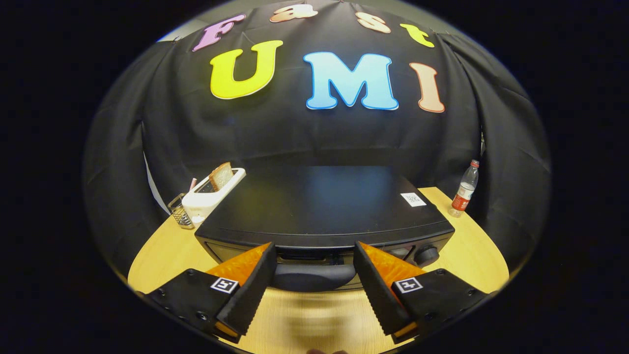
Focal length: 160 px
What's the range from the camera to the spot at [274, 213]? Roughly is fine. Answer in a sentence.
Measured from the camera, the spot at [274, 213] is 7 inches away.
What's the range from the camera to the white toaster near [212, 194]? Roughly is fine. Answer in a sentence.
Measured from the camera, the white toaster near [212, 194] is 11 inches away.
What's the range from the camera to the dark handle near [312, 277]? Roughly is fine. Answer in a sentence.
Measured from the camera, the dark handle near [312, 277] is 4 inches away.
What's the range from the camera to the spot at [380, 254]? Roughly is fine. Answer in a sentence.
Measured from the camera, the spot at [380, 254] is 4 inches away.
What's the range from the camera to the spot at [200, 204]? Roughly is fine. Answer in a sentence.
Measured from the camera, the spot at [200, 204] is 10 inches away.
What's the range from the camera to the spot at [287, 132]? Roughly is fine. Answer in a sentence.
Measured from the camera, the spot at [287, 132] is 21 inches away.
